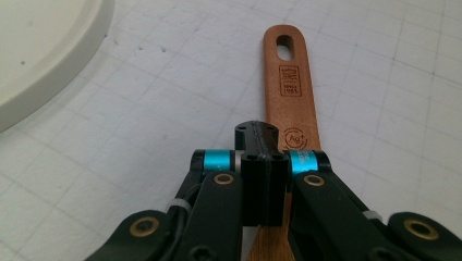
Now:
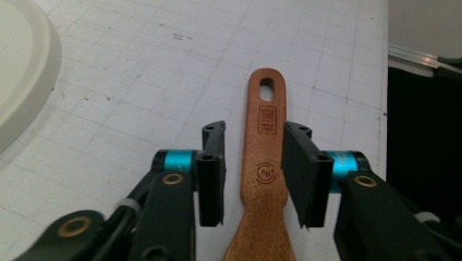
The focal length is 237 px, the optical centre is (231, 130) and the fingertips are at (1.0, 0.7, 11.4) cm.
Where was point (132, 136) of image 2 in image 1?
[190, 92]
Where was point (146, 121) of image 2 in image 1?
[205, 77]
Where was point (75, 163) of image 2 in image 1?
[129, 114]
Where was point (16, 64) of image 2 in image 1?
[72, 6]
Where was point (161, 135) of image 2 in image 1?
[222, 93]
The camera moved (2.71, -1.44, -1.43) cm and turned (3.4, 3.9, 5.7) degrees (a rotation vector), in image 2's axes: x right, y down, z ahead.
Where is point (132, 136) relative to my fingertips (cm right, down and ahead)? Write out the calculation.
Same point in image 1: (190, 92)
Lens distortion: small
Without the rotation = (190, 92) rotated by (-3.4, -3.9, -5.7) degrees = (171, 111)
Disparity in x = 171 − 132 = 39 px
Pixels from centre = 171 − 231 = -60 px
Depth = (focal length × move right − pixels from centre × move ahead) / disparity = (237 × 2.71 − (-60) × (-1.43)) / 39 = (642.27 − 85.8) / 39 = 556.47 / 39 = 14.3 cm
Right of the camera = (x − centre x) × depth / focal length = (132 − 231) × 14.3 / 237 = -6.0 cm
Down from the camera = (y − centre y) × depth / focal length = (136 − 130) × 14.3 / 237 = 0.4 cm
Offset = (right, down, depth) − fingertips = (-6.0, 0.4, 14.3) − (1.0, 0.7, 11.4) = (-7.0, -0.3, 2.9) cm
Is that point where the fingertips would close? no
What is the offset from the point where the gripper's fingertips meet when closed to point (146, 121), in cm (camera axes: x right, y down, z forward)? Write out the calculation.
Same point in image 1: (205, 77)
Lens distortion: small
Without the rotation = (205, 77) rotated by (-3.4, -3.9, -5.7) degrees = (184, 95)
Disparity in x = 184 − 146 = 38 px
Pixels from centre = 184 − 231 = -47 px
Depth = (focal length × move right − pixels from centre × move ahead) / disparity = (237 × 2.71 − (-47) × (-1.43)) / 38 = (642.27 − 67.21) / 38 = 575.06 / 38 = 15.1 cm
Right of the camera = (x − centre x) × depth / focal length = (146 − 231) × 15.1 / 237 = -5.4 cm
Down from the camera = (y − centre y) × depth / focal length = (121 − 130) × 15.1 / 237 = -0.6 cm
Offset = (right, down, depth) − fingertips = (-5.4, -0.6, 15.1) − (1.0, 0.7, 11.4) = (-6.4, -1.3, 3.7) cm
Is that point where the fingertips would close? no
